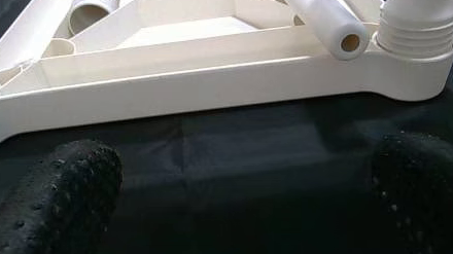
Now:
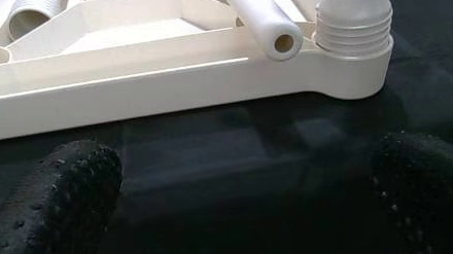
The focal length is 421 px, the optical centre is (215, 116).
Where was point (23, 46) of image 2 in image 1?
[85, 39]
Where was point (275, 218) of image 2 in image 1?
[332, 214]
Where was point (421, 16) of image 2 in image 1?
out of view
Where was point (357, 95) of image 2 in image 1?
[417, 97]
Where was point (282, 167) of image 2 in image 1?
[342, 164]
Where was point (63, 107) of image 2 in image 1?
[126, 98]
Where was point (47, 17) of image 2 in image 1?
[107, 12]
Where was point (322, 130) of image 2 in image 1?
[381, 129]
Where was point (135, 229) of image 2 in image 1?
[195, 218]
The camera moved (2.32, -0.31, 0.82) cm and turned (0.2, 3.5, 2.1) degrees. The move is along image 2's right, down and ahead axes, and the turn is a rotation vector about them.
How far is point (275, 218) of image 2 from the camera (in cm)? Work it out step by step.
Same point in image 1: (332, 214)
Lens distortion: small
With the camera's turn undone = (332, 214) rotated by (-0.2, -3.5, -2.1) degrees = (308, 210)
Parallax in x = 308 - 275 = 33 px
Pixels from centre = 308 - 215 = 93 px
Depth = (focal length * move right - pixels from centre * move ahead) / parallax = (421 * 2.32 - 93 * 0.82) / 33 = (976.72 - 76.26) / 33 = 900.46 / 33 = 27.3 cm
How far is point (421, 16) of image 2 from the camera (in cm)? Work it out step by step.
Same point in image 1: out of view, so can't triangulate
Depth ~ 38.7 cm
